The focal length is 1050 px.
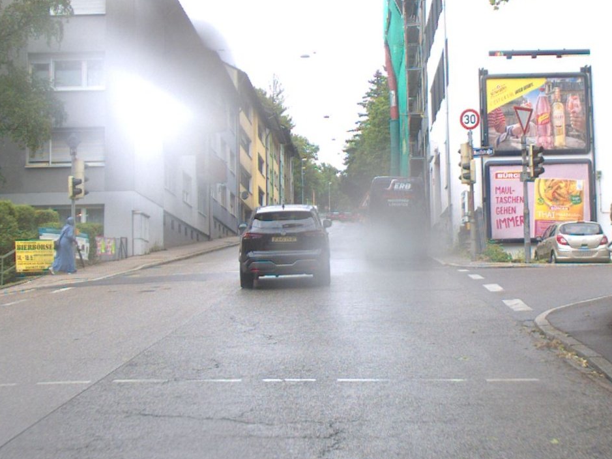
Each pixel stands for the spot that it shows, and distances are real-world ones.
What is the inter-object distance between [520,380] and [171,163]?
4053 centimetres

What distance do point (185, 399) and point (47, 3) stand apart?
101ft

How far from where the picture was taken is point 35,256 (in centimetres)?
3056

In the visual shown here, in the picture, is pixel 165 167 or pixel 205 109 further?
pixel 205 109

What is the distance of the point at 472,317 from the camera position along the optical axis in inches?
602

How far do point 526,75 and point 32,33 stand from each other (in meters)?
18.8

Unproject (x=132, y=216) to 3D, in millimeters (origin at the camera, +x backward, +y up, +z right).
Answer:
(-39903, 478, -6516)

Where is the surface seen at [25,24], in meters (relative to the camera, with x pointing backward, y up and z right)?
(-36.79, 6.78, -9.71)

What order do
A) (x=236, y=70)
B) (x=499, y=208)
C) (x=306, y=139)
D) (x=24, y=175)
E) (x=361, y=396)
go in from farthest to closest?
(x=236, y=70), (x=24, y=175), (x=499, y=208), (x=306, y=139), (x=361, y=396)

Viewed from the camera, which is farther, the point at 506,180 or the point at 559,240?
the point at 506,180

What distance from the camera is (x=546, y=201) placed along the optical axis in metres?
37.7

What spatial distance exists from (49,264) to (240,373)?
70.9 ft

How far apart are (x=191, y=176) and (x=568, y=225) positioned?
2664 centimetres

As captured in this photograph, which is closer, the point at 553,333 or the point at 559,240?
the point at 553,333

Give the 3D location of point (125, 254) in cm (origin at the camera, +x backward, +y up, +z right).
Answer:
(-3972, -90, -675)

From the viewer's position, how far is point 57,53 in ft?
133

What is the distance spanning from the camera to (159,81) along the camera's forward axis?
45.1 metres

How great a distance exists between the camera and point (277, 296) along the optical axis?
19.2 m

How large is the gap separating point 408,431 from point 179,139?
39.4 metres

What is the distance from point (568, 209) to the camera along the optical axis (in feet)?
123

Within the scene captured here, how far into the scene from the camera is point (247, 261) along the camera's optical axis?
20.4 metres

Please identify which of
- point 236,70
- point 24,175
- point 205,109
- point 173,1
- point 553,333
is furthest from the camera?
point 236,70

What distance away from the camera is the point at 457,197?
38.1 metres
